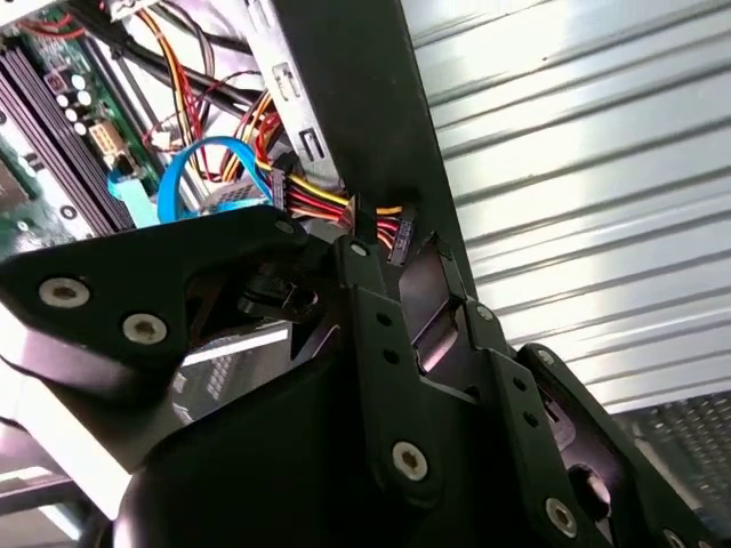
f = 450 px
<question>Range to the black connector @ (x=401, y=235)?</question>
<answer>15.8 cm.</answer>
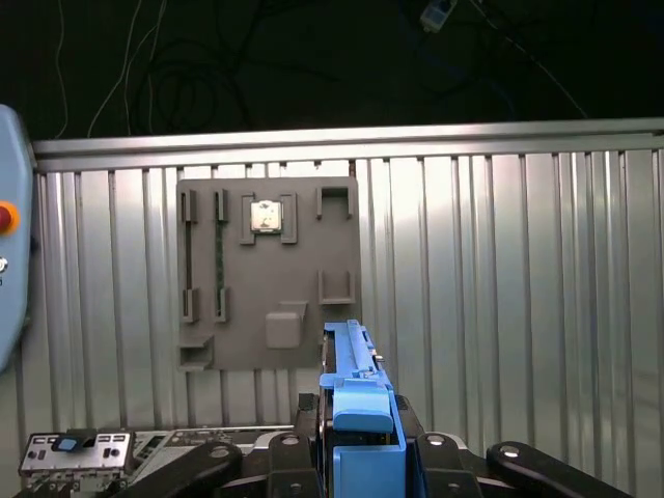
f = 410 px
<question>Range to the table @ (x=518, y=291)?</question>
<answer>48.2 cm.</answer>
